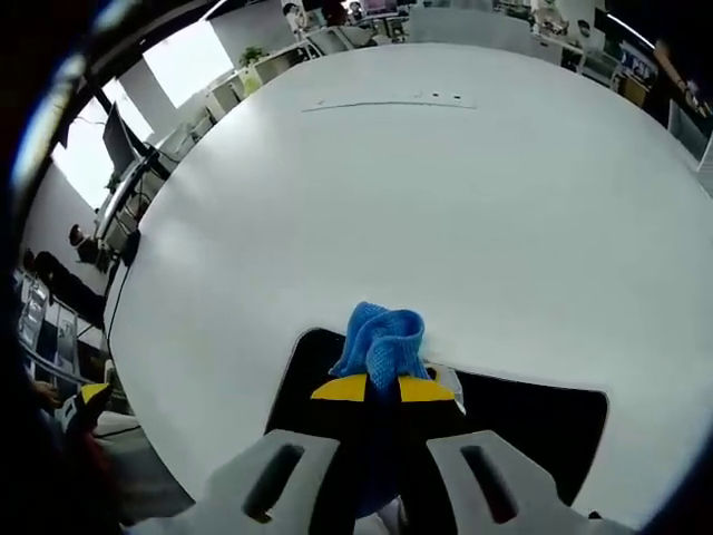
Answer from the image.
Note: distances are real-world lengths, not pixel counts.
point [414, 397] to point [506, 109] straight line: 14.7 inches
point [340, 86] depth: 15.1 inches
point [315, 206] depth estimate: 8.5 inches
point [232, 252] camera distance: 8.6 inches
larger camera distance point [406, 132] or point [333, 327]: point [406, 132]
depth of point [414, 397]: 3.2 inches
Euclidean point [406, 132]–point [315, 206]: 5.7 inches
